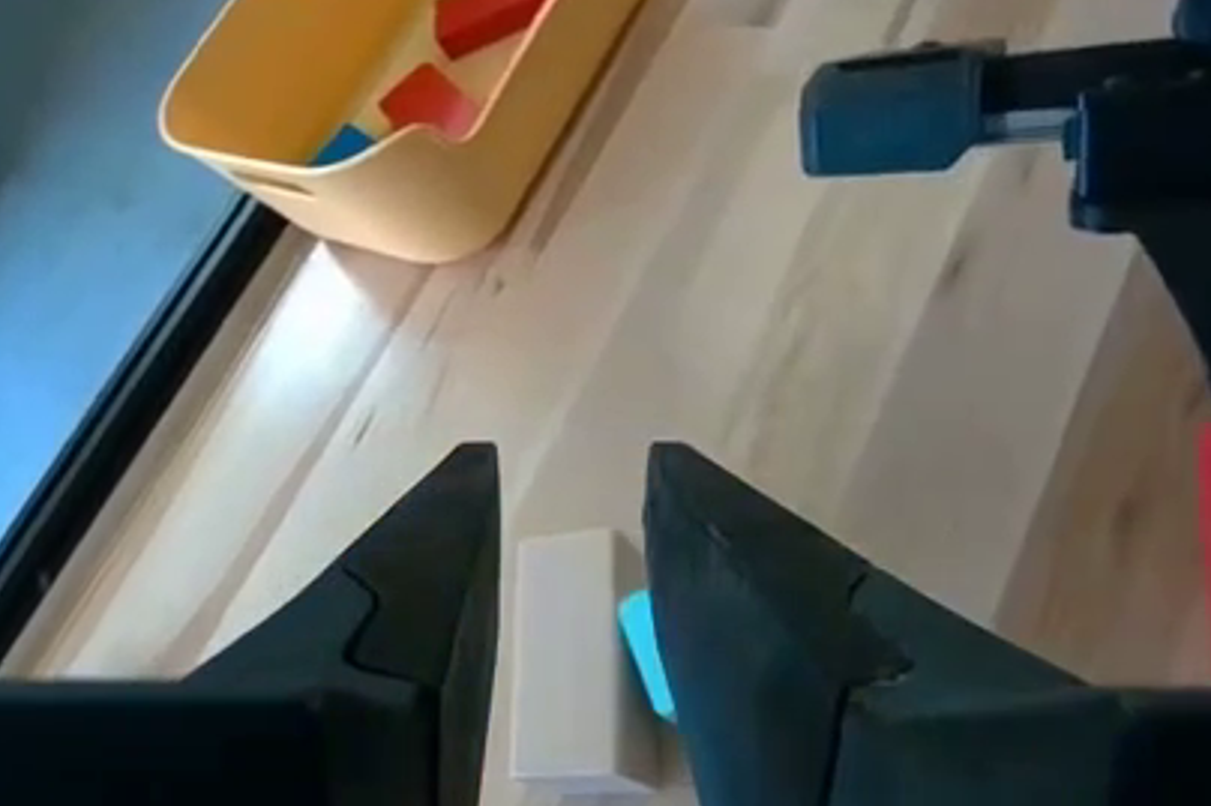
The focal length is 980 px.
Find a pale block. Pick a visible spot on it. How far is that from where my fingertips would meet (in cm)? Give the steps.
Where the fingertips would meet: at (581, 493), depth: about 11.0 cm
Pale block: at (568, 702), depth: about 23.5 cm
Forward = object depth - fingertip depth = 23.5 - 11.0 = 12.5 cm
Right of the fingertips: about 0.8 cm
Down from the fingertips: about 7.3 cm
Straight-line distance = sqrt(forward^2 + right^2 + down^2) = sqrt(12.5^2 + 0.8^2 + 7.3^2) = 14.5 cm
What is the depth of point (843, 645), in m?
0.064
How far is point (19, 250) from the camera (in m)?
2.388
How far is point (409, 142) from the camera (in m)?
0.307
